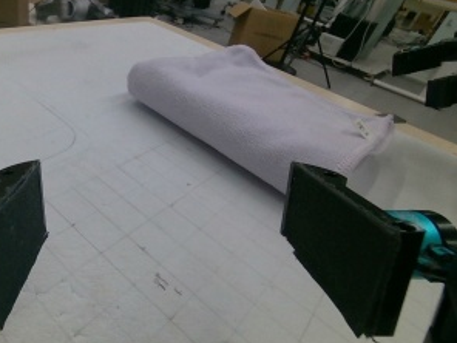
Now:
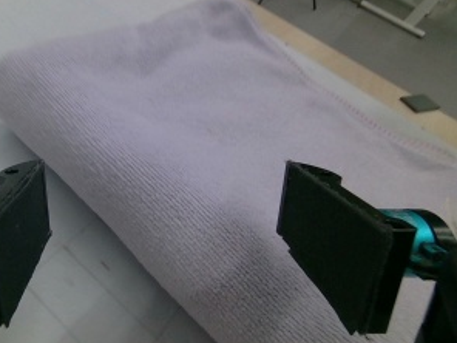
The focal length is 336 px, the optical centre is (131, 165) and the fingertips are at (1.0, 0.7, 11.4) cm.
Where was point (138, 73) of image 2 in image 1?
[196, 75]
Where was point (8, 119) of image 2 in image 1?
[136, 93]
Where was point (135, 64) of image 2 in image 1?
[194, 71]
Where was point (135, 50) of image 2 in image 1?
[194, 65]
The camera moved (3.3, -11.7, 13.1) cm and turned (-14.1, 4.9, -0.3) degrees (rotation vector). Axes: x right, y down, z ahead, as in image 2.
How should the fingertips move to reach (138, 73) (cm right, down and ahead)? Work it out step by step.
In image 1: (196, 75)
Lens distortion: small
With the camera's turn undone = (196, 75) rotated by (14.1, -4.9, 0.3) degrees = (172, -20)
Disparity in y = -20 - 73 = -93 px
Pixels from centre = -20 - 165 = -185 px
Depth = (focal length * move down - pixels from centre * move ahead) / disparity = (336 * (-11.7) - (-185) * 13.1) / (-93) = (-3931.2 - (-2423.5)) / (-93) = -1507.7 / (-93) = 16.2 cm
Right of the camera = (x - centre x) * depth / focal length = (138 - 131) * 16.2 / 336 = 0.3 cm
Down from the camera = (y - centre y) * depth / focal length = (73 - 165) * 16.2 / 336 = -4.4 cm
Offset = (right, down, depth) - fingertips = (0.3, -4.4, 16.2) - (1.0, 0.7, 11.4) = (-0.7, -5.1, 4.8) cm
Between the fingers? no
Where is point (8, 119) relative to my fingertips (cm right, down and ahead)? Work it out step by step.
In image 1: (136, 93)
Lens distortion: small
With the camera's turn undone = (136, 93) rotated by (14.1, -4.9, 0.3) degrees = (107, -1)
Disparity in y = -1 - 119 = -120 px
Pixels from centre = -1 - 165 = -166 px
Depth = (focal length * move down - pixels from centre * move ahead) / disparity = (336 * (-11.7) - (-166) * 13.1) / (-120) = (-3931.2 - (-2174.6)) / (-120) = -1756.6 / (-120) = 14.6 cm
Right of the camera = (x - centre x) * depth / focal length = (8 - 131) * 14.6 / 336 = -5.3 cm
Down from the camera = (y - centre y) * depth / focal length = (119 - 165) * 14.6 / 336 = -2.0 cm
Offset = (right, down, depth) - fingertips = (-5.3, -2.0, 14.6) - (1.0, 0.7, 11.4) = (-6.3, -2.7, 3.2) cm
Between the fingers? no
